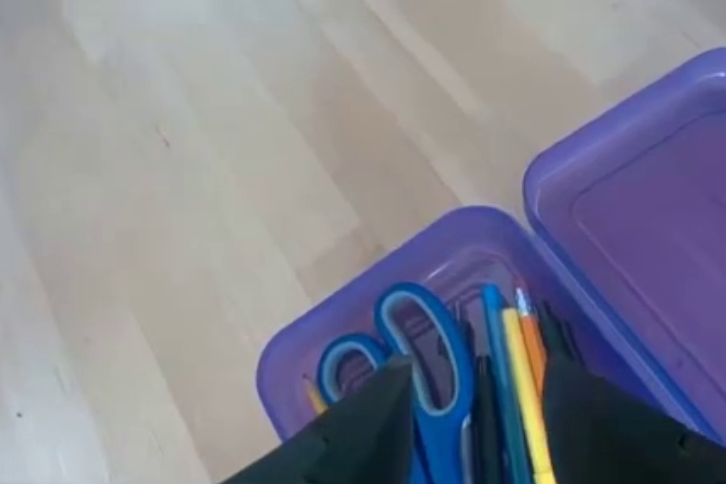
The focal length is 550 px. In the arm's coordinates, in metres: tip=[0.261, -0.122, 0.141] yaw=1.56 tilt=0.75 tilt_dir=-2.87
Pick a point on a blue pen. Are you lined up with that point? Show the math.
Blue pen: pixel (519, 450)
Spot straight below the gripper: (534, 455)
Offset right in the image ≈ -0.006 m
Offset up in the image ≈ 0.002 m
Image right, in the arm's axes = (cos(yaw), sin(yaw)) = (cos(1.56), sin(1.56)) = (0.011, 1.000)
Image up, in the arm's axes = (-sin(yaw), cos(yaw)) = (-1.000, 0.011)
Move = offset right × image right + offset up × image up = -0.006 × (0.011, 1.000) + 0.002 × (-1.000, 0.011) = (-0.002, -0.006) m
Goal = tip + move = (0.261, -0.122) + (-0.002, -0.006) = (0.259, -0.128) m
Length of the move = √((-0.002)² + (-0.006)²) = 0.006 m
Lined up (within 0.02 m)? 0.006 < 0.02, so yes
